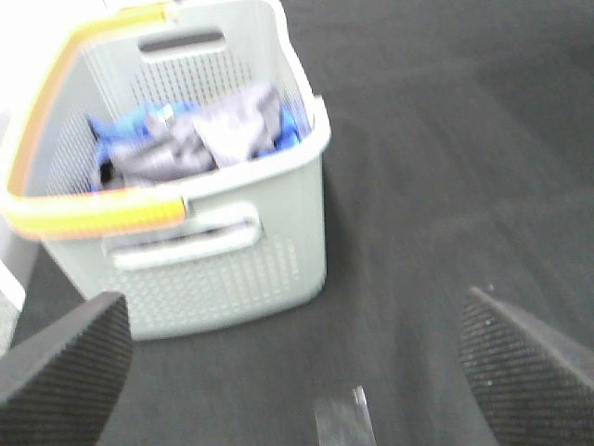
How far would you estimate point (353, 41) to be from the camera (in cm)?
88.2

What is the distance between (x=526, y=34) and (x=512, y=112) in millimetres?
258

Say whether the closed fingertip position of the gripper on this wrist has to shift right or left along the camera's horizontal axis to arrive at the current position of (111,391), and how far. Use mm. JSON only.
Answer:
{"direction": "left", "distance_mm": 43}

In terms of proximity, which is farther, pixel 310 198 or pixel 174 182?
pixel 174 182

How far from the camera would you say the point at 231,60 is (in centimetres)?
63.8

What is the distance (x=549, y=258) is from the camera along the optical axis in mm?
481

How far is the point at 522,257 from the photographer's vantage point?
48.5cm

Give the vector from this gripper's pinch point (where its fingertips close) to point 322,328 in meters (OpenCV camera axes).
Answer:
(0.027, 0.091, 0.328)

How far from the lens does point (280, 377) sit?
41.8 centimetres

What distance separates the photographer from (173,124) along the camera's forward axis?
1.823ft

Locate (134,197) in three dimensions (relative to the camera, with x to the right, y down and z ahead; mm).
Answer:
(-112, -4, 321)

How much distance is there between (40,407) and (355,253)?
1.467 feet

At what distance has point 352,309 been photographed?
1.512 feet

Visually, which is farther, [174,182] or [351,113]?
[351,113]

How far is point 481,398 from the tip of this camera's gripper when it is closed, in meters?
0.048

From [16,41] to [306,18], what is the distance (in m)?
0.549

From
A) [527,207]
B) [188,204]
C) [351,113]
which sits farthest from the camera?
[351,113]

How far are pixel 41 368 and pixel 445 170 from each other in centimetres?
57.1

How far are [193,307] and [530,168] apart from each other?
442 millimetres

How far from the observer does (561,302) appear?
0.444 meters

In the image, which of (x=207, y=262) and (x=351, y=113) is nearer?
(x=207, y=262)

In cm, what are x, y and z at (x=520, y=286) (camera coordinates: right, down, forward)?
(22.4, 8.4, 46.1)

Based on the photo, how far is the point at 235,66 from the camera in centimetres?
64.4

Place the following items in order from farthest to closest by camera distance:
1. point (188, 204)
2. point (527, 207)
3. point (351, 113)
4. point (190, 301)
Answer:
point (351, 113) → point (527, 207) → point (190, 301) → point (188, 204)

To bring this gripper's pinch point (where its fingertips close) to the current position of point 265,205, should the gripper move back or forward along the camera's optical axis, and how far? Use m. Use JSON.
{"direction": "forward", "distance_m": 0.230}

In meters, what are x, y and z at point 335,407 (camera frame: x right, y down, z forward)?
(0.034, 0.175, 0.395)

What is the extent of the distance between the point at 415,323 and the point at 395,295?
0.118 ft
